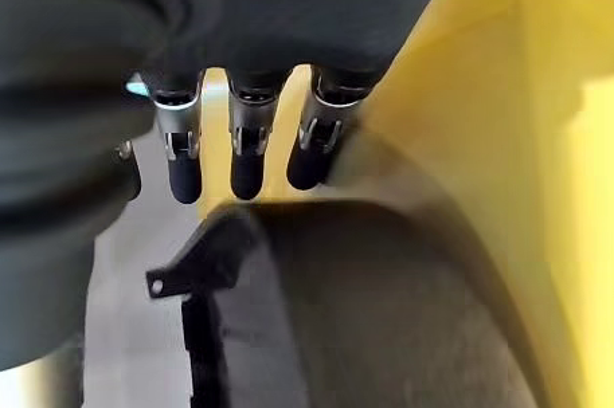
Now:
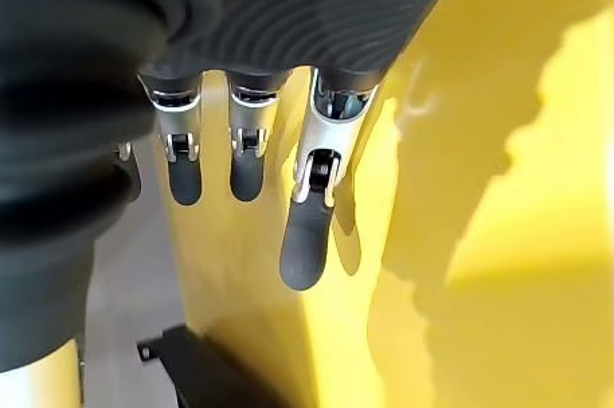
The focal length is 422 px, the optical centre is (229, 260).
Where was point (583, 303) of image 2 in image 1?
out of view
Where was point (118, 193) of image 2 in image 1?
on the gripper
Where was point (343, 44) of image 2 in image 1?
on the gripper
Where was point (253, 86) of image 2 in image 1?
on the gripper
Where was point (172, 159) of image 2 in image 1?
on the gripper
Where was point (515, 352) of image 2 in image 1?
out of view
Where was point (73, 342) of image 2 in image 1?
on the gripper
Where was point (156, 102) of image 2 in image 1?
on the gripper
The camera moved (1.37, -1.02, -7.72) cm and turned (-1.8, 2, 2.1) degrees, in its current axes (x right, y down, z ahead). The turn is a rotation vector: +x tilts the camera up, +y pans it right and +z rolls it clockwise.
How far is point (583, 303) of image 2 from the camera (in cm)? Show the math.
In image 1: out of view, so can't triangulate
Depth ≈ 8.8 cm
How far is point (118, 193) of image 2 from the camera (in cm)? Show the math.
In image 1: it moves with the camera, so can't triangulate
Depth ≈ 6.5 cm
